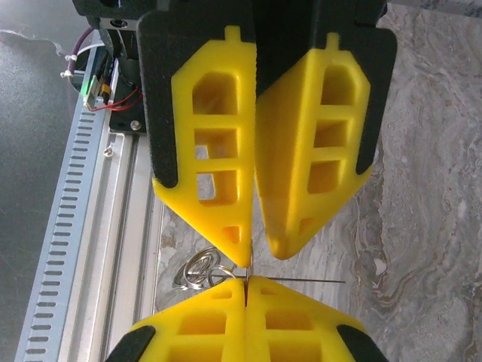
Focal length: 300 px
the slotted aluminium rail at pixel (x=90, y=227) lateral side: left
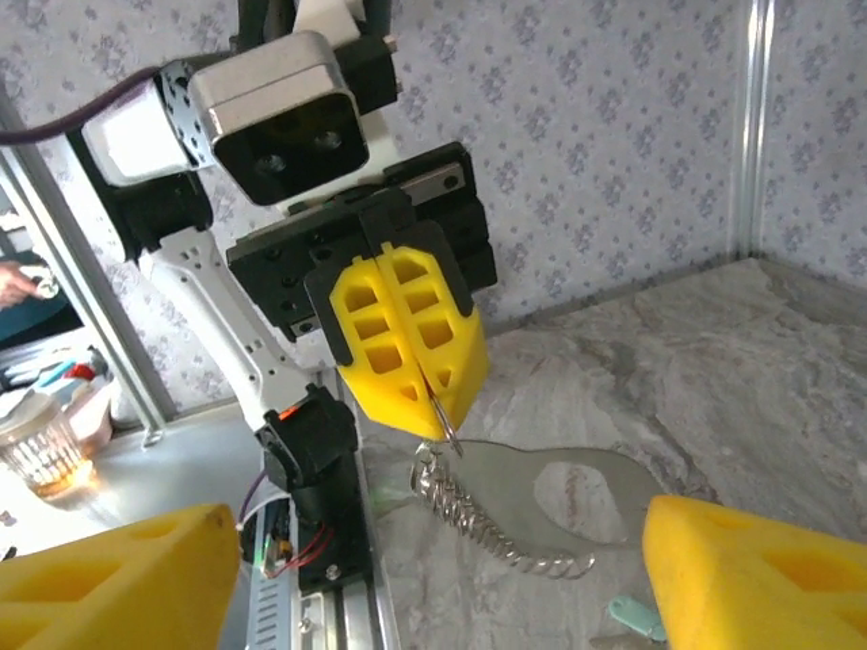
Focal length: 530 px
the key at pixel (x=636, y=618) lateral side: right
